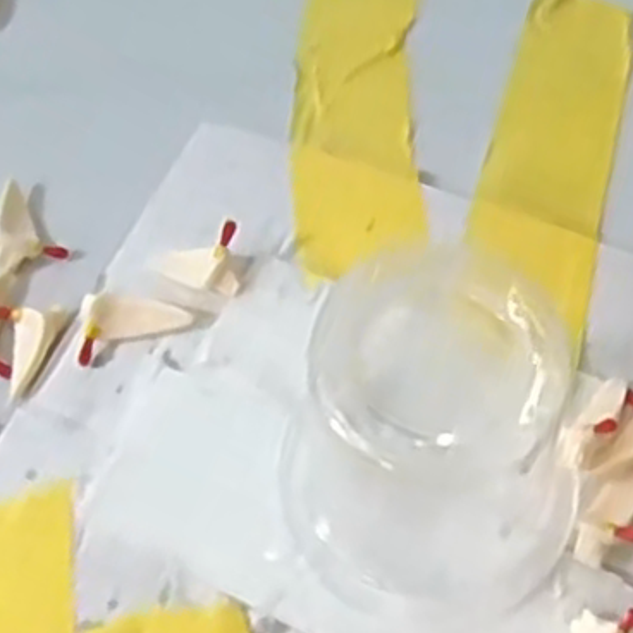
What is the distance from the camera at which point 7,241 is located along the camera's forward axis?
0.17 meters

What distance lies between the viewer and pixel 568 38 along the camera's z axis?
18.9cm

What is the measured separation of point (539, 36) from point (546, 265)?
1.88 inches

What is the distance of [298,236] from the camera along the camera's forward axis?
0.17 metres

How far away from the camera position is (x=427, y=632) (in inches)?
5.41

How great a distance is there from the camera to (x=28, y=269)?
0.571ft

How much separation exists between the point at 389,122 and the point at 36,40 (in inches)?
2.60

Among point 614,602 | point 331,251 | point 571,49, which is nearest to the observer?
point 614,602

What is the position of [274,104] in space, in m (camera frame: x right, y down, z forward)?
(-0.007, -0.036, 0.187)

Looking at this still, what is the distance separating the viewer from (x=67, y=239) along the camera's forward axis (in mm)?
177

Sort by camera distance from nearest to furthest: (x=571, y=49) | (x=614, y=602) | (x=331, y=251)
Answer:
(x=614, y=602) → (x=331, y=251) → (x=571, y=49)

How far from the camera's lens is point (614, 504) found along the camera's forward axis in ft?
0.47

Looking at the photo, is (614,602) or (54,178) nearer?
(614,602)

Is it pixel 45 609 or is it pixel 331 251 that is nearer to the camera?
pixel 45 609

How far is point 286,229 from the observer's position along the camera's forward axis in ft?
0.56

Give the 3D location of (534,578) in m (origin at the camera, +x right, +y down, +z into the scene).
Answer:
(0.027, 0.033, 0.140)

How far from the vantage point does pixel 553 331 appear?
0.12 metres

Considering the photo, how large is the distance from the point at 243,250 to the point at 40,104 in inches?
1.96

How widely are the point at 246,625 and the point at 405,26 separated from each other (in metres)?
0.11

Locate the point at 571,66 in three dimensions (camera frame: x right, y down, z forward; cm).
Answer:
(4.4, -4.3, 18.6)

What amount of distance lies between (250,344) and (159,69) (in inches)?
2.43

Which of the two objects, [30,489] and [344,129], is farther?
[344,129]

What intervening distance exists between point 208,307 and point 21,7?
0.08 metres
